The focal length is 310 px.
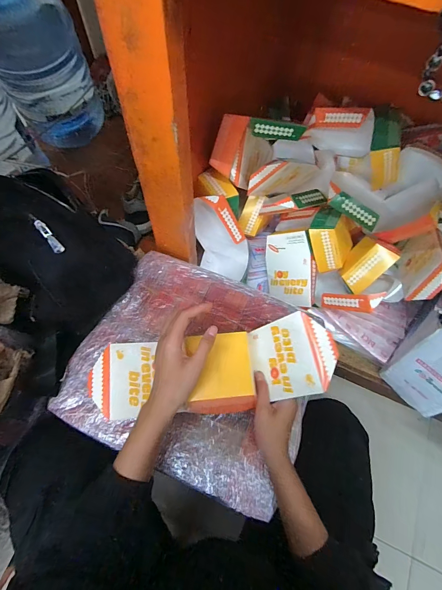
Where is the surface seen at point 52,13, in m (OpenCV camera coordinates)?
(-0.442, -0.736, 0.804)

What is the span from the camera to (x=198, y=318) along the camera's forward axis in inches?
21.23

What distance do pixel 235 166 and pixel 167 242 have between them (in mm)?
195

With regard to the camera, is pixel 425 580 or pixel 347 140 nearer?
pixel 347 140

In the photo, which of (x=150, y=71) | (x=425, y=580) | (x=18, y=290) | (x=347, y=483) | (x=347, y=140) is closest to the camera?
(x=150, y=71)

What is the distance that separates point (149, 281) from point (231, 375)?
0.250 m

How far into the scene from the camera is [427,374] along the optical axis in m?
0.584

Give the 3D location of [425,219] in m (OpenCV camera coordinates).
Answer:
(0.382, -0.140, 0.574)

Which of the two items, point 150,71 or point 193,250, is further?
point 193,250

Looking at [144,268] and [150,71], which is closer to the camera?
[150,71]

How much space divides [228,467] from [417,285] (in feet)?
1.508

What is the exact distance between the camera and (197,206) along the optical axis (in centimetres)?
65.2

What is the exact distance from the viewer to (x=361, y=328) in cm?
70.7

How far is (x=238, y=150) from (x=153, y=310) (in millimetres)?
339

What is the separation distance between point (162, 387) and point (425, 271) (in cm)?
50.1

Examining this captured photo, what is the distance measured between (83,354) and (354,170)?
67.1 centimetres

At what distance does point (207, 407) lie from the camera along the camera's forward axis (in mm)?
427

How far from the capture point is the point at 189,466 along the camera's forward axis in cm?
44.3

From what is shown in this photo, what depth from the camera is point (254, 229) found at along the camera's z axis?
698 millimetres

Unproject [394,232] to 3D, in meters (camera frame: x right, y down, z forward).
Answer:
(0.346, -0.124, 0.612)

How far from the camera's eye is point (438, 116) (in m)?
1.039

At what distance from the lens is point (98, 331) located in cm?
53.0

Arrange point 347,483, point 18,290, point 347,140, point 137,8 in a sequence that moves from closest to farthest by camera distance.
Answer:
point 137,8 < point 18,290 < point 347,483 < point 347,140
